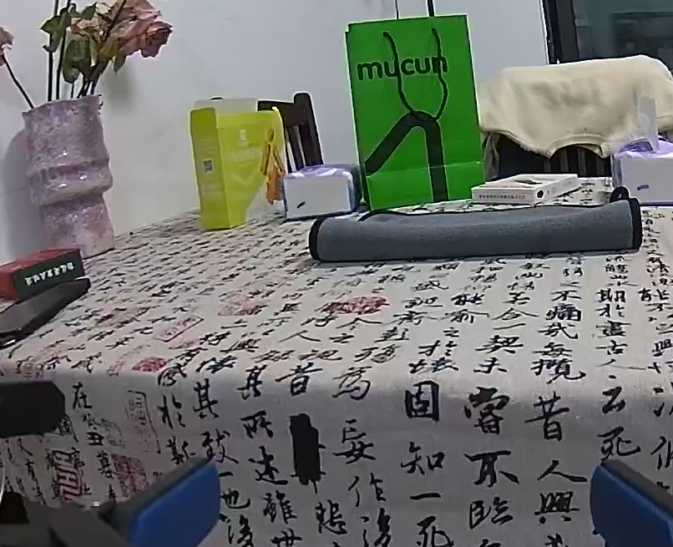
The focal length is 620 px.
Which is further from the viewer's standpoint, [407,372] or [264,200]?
[264,200]

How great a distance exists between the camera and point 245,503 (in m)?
0.349

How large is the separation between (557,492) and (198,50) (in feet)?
4.122

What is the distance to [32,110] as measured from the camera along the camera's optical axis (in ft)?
2.669

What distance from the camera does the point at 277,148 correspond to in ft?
3.389

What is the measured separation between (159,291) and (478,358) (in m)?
0.361

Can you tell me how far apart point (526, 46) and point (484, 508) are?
210.8 cm

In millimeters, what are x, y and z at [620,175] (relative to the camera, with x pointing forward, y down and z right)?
(667, -119, 329)

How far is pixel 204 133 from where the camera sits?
87.9cm

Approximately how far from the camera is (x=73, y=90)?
0.866 metres

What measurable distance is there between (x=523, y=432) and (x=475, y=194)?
1.902 feet

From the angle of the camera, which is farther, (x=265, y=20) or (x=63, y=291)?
(x=265, y=20)

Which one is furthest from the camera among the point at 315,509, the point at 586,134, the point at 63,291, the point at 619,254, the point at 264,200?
the point at 586,134

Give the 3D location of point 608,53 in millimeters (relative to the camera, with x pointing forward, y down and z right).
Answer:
(2098, -860, 1006)

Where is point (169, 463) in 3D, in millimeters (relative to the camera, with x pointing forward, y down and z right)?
(369, 117, -107)

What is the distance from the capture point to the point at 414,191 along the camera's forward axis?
86.5 cm

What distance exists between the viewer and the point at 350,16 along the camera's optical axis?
77.73 inches

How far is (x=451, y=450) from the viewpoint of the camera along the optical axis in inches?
11.08

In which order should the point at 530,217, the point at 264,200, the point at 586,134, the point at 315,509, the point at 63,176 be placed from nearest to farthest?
the point at 315,509 < the point at 530,217 < the point at 63,176 < the point at 264,200 < the point at 586,134

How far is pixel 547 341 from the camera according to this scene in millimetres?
312

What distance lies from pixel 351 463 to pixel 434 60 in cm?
66.1

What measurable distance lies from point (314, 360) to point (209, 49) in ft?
3.857

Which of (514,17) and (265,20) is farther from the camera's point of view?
(514,17)
